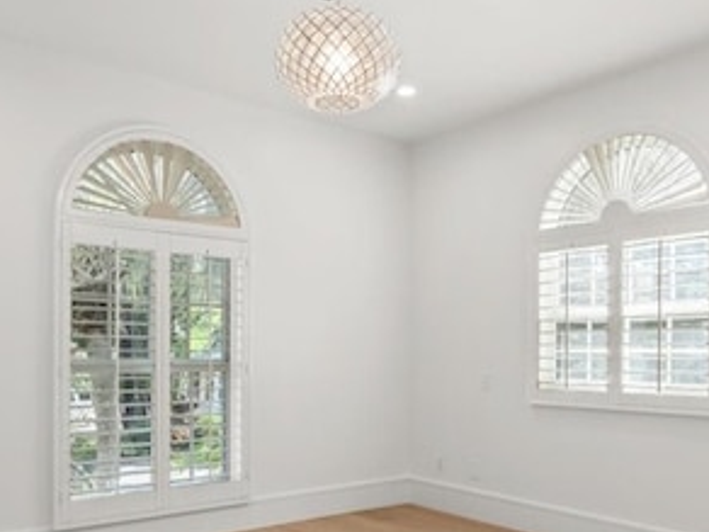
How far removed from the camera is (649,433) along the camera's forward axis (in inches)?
155

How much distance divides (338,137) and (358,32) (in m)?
2.74

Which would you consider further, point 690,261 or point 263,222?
point 263,222

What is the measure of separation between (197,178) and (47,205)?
0.98 m

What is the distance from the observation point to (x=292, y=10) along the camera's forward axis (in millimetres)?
3673

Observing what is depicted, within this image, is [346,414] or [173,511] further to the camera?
[346,414]

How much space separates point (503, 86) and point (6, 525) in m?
3.98

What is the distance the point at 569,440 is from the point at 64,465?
3.09 m

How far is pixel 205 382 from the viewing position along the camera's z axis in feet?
14.5

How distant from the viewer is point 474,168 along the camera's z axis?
17.3ft

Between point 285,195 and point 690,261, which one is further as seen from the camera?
point 285,195

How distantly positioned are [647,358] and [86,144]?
138 inches

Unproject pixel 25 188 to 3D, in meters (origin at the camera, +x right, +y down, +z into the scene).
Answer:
(-1.85, -0.41, 3.92)

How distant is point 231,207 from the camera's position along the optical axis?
470cm

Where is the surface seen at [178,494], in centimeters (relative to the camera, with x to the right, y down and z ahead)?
(-112, 145, 417)

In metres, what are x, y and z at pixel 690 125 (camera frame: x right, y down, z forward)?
(1.87, -0.75, 4.00)

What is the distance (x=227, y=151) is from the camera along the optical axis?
4.75 m

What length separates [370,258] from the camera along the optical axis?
546cm

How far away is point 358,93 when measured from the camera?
2.76 metres

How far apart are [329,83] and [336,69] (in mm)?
61

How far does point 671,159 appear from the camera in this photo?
4077mm
